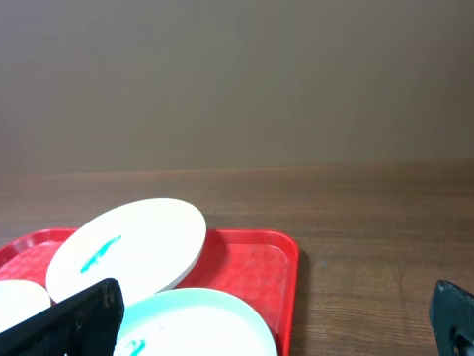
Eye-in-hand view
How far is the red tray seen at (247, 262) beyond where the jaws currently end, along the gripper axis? About 23.4 cm.
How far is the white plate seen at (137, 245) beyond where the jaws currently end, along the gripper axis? About 26.9 cm.
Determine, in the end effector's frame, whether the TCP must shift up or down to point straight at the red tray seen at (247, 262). Down.
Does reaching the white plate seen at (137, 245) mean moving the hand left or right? Left.
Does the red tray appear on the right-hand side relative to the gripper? No.
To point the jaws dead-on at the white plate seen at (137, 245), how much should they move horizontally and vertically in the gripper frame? 18.3 cm left, 18.4 cm down.
